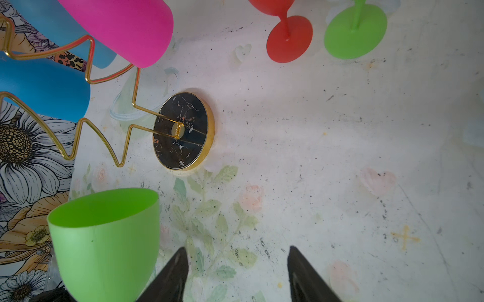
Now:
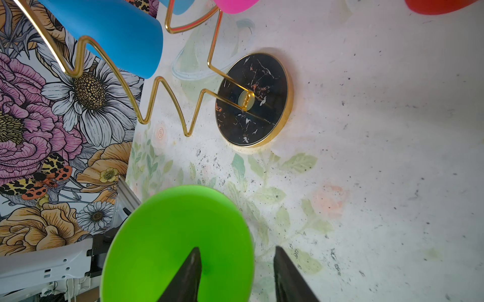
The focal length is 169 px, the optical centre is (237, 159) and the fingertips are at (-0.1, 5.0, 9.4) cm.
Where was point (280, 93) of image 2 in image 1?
[203, 121]
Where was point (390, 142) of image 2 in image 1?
[279, 145]
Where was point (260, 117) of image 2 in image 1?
[190, 142]
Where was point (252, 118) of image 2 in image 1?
[185, 144]
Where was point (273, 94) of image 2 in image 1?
[197, 122]
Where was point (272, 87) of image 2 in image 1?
[196, 117]
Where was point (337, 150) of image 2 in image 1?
[250, 157]
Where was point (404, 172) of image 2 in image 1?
[291, 163]
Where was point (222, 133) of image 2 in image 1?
[162, 161]
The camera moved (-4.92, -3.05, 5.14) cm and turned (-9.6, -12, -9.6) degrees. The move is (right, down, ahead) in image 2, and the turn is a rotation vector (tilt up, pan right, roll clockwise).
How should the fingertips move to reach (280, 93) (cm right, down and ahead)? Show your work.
In image 1: (203, 121)
Lens distortion: small
With the camera's turn undone = (203, 121) rotated by (9.6, 12, 9.6) degrees = (247, 88)
Shift in x = 247 − 280 = -33 px
Pixels from centre = 247 − 237 = 10 px
Depth = (focal length × move right − pixels from centre × move ahead) / shift = (169 × (-4.92) − 10 × 5.14) / (-33) = (-831.48 − 51.4) / (-33) = -882.88 / (-33) = 26.8 cm
Right of the camera ≈ 6.9 cm
Down from the camera ≈ -9.7 cm
Offset = (right, down, depth) − fingertips = (6.9, -9.7, 26.8) − (-0.1, 5.0, 9.4) = (7.0, -14.7, 17.4) cm
Is that point where the fingertips would close? no
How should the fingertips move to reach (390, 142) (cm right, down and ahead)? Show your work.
In image 1: (279, 145)
Lens distortion: small
With the camera's turn undone = (279, 145) rotated by (9.6, 12, 9.6) degrees = (325, 125)
Shift in x = 325 − 390 = -65 px
Pixels from centre = 325 − 237 = 88 px
Depth = (focal length × move right − pixels from centre × move ahead) / shift = (169 × (-4.92) − 88 × 5.14) / (-65) = (-831.48 − 452.32) / (-65) = -1283.8 / (-65) = 19.8 cm
Right of the camera = (x − centre x) × depth / focal length = (390 − 237) × 19.8 / 169 = 17.9 cm
Down from the camera = (y − centre y) × depth / focal length = (142 − 159) × 19.8 / 169 = -2.0 cm
Offset = (right, down, depth) − fingertips = (17.9, -2.0, 19.8) − (-0.1, 5.0, 9.4) = (18.0, -7.0, 10.4) cm
Is that point where the fingertips would close? no
